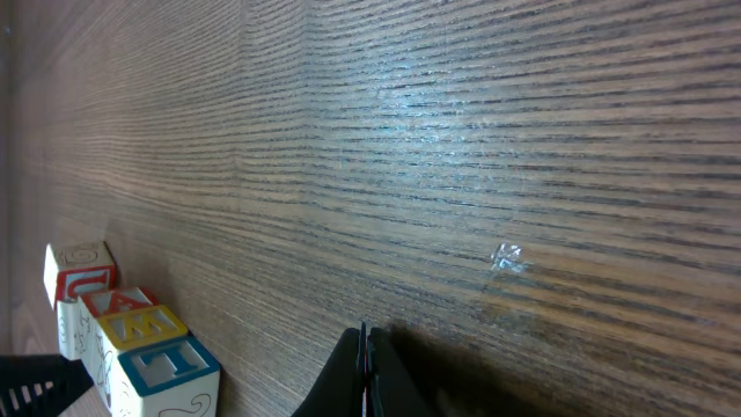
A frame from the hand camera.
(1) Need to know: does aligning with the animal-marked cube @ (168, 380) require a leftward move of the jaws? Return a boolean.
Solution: True
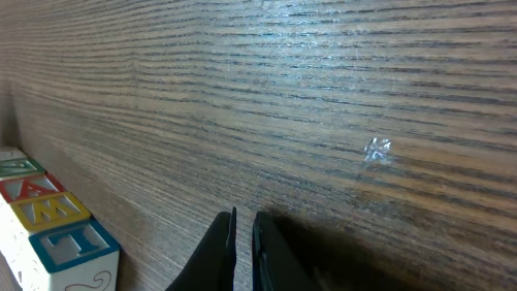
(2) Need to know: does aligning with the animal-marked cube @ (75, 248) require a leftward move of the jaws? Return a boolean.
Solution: True
